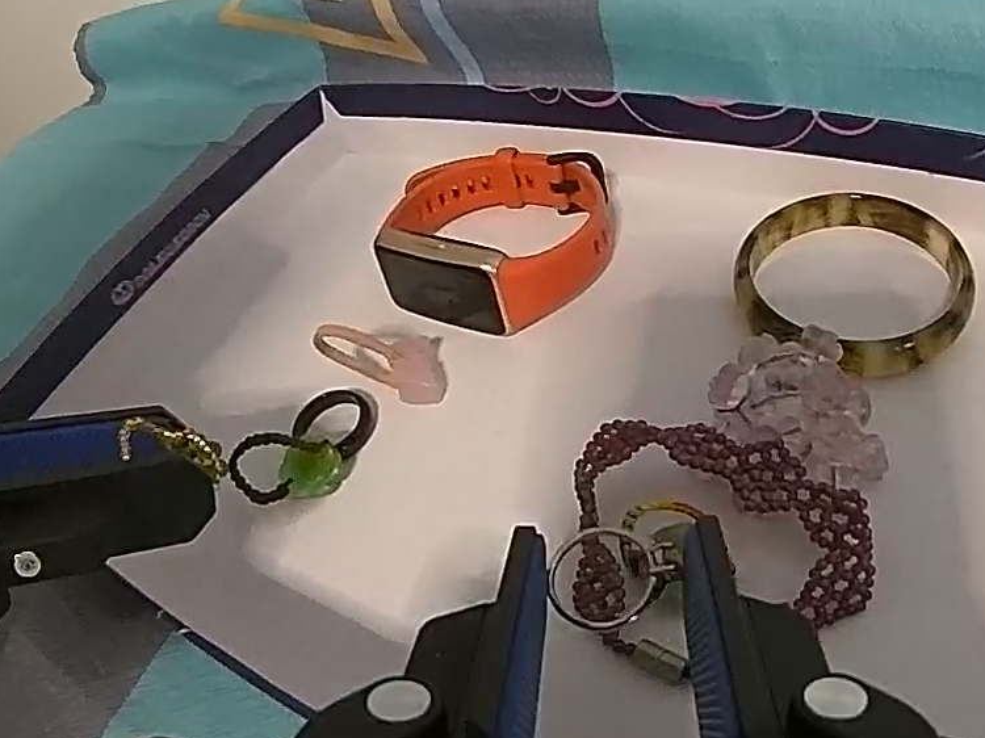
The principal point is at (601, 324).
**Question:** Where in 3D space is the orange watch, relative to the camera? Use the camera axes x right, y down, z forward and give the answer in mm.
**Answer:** -39, -18, 202

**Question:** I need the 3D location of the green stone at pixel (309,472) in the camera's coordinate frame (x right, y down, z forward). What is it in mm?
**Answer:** -70, 28, 178

